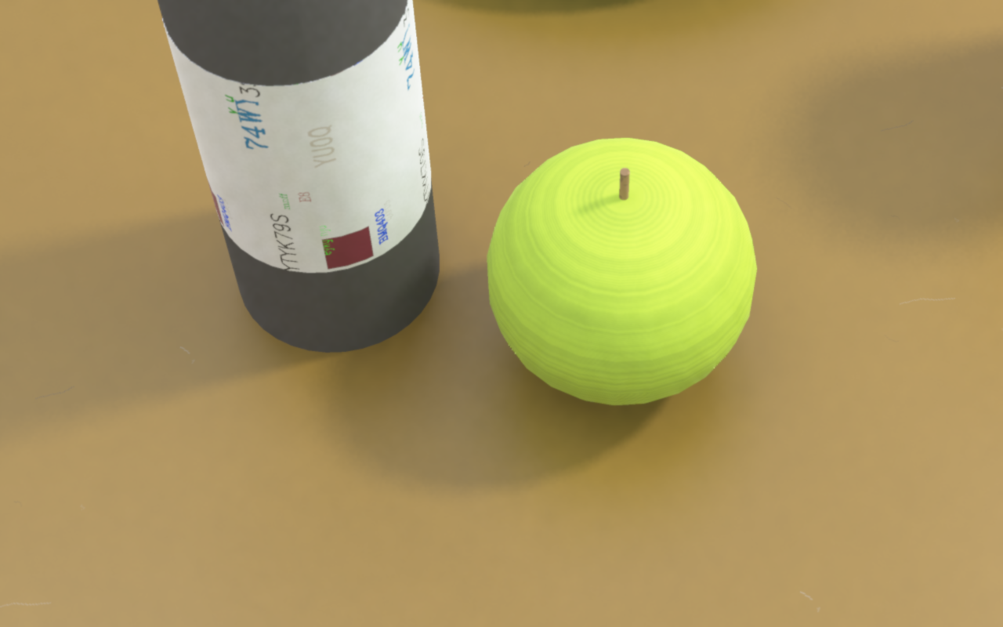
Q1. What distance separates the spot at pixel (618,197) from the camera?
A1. 438 mm

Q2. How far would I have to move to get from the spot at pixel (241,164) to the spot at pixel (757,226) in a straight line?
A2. 166 mm

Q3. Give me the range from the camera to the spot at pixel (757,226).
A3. 514 mm

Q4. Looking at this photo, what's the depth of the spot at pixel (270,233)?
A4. 449 mm

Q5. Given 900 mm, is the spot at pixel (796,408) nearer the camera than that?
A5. yes

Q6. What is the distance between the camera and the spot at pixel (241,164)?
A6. 428 mm

